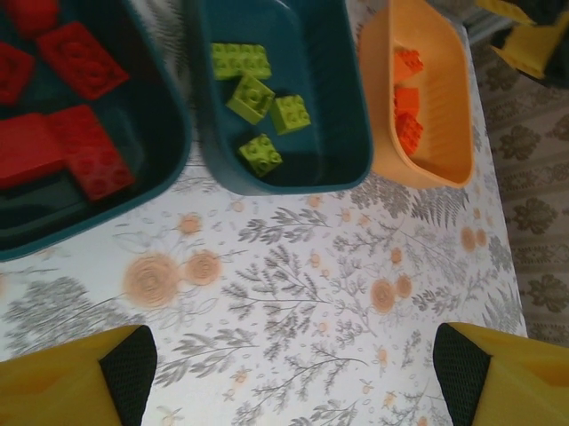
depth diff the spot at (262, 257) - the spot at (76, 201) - 8.1 cm
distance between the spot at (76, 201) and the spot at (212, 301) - 12.8 cm
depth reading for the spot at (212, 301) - 29.1 cm
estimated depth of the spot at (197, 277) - 28.7 cm
